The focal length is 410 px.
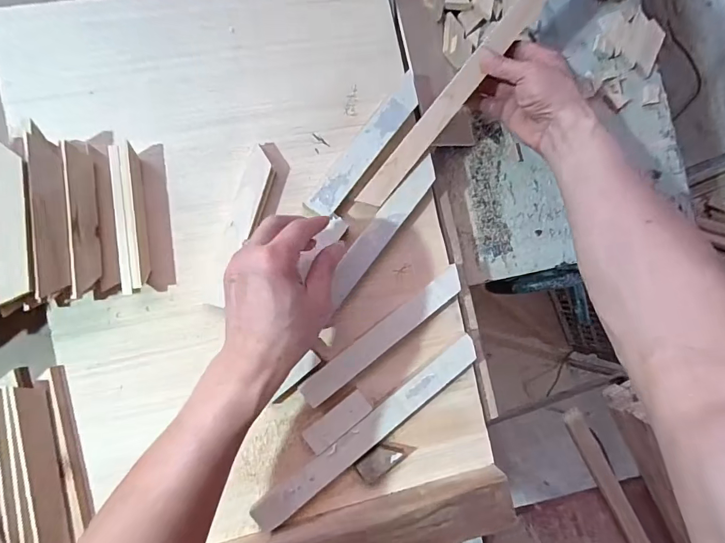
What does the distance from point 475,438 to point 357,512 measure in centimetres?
15.1

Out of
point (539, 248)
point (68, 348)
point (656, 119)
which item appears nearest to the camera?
point (68, 348)

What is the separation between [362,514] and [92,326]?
0.336 metres

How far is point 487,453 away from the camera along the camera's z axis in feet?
1.537

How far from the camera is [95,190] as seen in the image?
16.39 inches

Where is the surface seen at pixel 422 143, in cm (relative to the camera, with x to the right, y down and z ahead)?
(6.9, -14.7, 47.4)

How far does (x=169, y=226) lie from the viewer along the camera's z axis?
0.444 meters

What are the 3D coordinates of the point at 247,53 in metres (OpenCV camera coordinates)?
(-0.132, -0.250, 0.476)

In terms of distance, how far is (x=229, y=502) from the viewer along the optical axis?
42.8 centimetres

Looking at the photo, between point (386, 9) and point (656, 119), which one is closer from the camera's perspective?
point (386, 9)

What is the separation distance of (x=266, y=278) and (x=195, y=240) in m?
0.173

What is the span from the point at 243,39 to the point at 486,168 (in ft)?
1.099

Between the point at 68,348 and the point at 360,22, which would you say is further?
the point at 360,22

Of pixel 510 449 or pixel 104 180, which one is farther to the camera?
pixel 510 449

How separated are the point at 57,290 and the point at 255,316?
0.701 ft

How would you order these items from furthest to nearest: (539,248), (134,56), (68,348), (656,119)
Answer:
(656,119), (539,248), (134,56), (68,348)

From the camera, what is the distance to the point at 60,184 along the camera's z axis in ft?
1.283

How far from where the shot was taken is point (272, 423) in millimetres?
439

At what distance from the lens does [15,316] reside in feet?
1.382

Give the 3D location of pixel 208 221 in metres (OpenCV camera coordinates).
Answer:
(-0.163, -0.053, 0.440)

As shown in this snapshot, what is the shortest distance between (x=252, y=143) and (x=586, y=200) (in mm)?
345

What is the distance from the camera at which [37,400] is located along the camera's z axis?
1.307ft

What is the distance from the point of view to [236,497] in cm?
43.0
